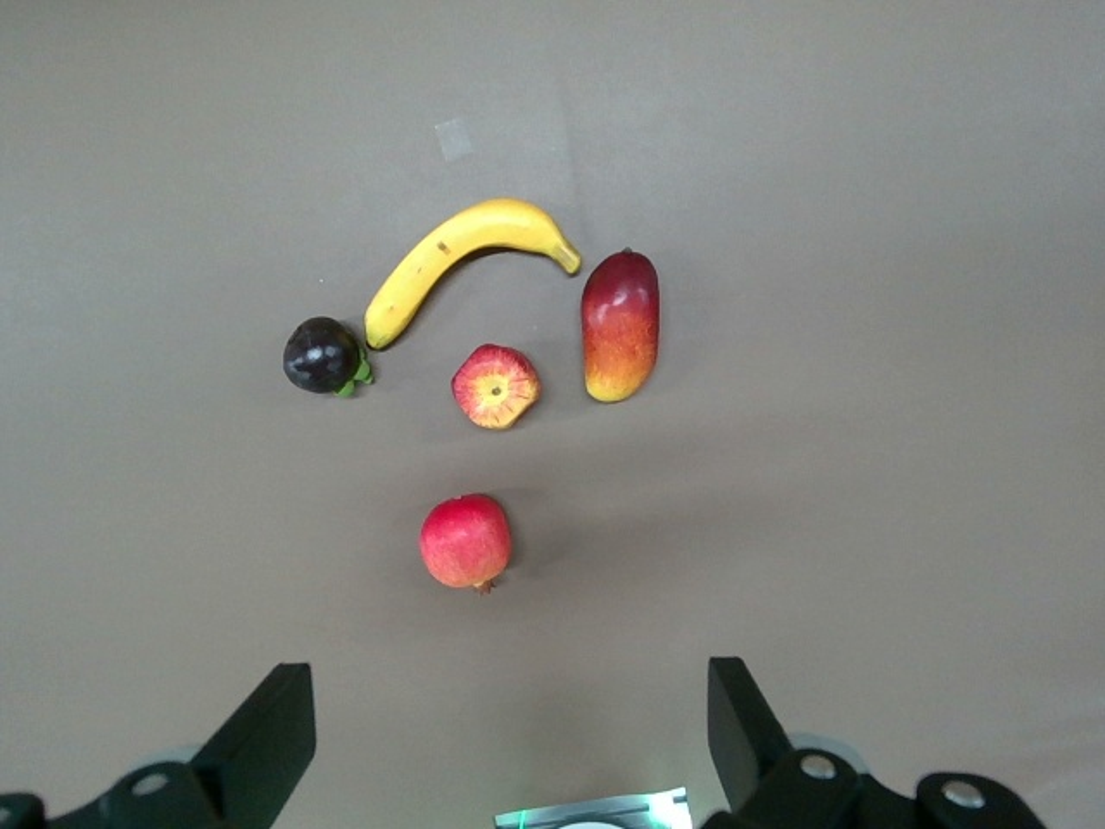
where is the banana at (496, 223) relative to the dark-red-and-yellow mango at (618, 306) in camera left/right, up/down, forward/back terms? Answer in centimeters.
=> 9.6 to the left, 6.7 up, 0.9 forward
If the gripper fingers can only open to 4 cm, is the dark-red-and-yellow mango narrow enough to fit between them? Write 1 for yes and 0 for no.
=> 0
